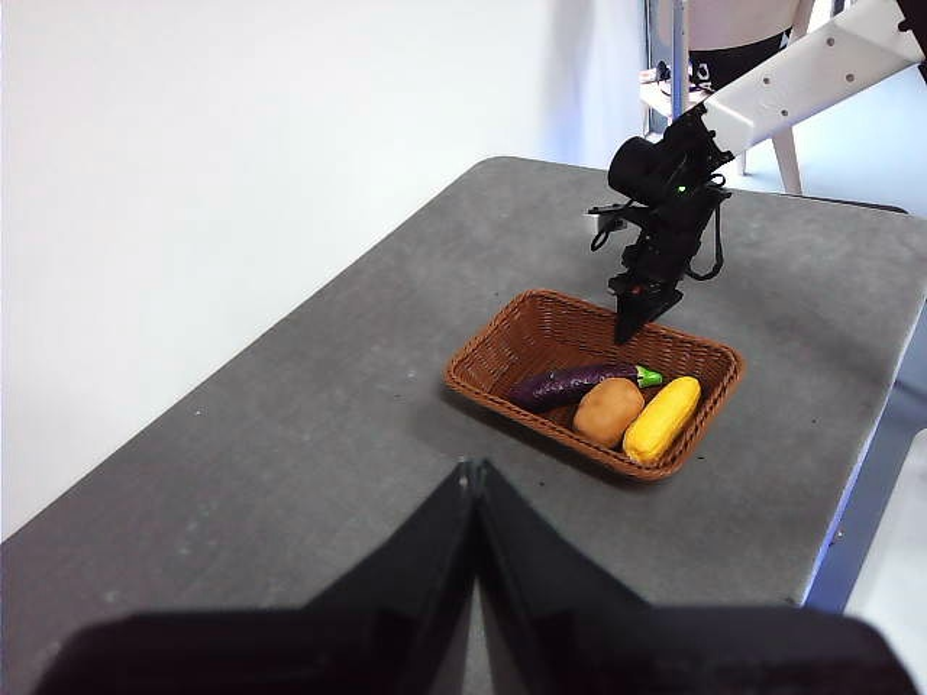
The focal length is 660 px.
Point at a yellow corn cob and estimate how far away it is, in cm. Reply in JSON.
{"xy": [662, 420], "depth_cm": 65.1}
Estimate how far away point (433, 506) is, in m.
0.108
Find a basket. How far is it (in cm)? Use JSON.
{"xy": [485, 393], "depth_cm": 74.6}
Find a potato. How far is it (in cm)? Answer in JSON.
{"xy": [609, 413], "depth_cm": 67.2}
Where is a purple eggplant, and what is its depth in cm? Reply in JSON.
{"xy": [568, 385], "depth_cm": 72.5}
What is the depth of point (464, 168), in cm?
121.2
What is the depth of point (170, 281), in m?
0.844
